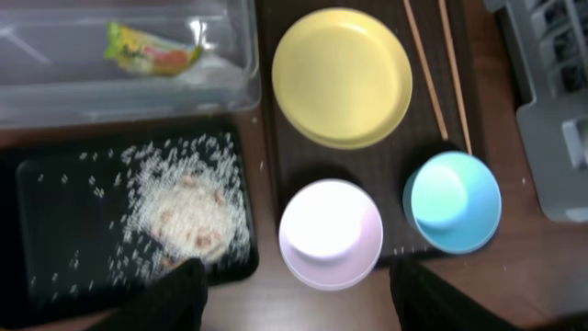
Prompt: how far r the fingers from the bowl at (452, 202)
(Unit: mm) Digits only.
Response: 375

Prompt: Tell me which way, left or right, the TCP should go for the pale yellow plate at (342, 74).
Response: right

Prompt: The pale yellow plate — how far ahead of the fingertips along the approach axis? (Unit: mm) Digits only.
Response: 342

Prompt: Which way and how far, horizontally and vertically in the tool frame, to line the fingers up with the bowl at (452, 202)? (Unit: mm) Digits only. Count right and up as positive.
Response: [212, -150]

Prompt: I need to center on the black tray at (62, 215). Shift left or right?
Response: left

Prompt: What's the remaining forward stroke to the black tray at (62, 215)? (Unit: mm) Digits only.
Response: 208

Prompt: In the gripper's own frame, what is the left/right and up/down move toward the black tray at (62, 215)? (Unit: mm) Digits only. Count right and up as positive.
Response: [-269, -128]

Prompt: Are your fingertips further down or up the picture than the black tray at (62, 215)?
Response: down

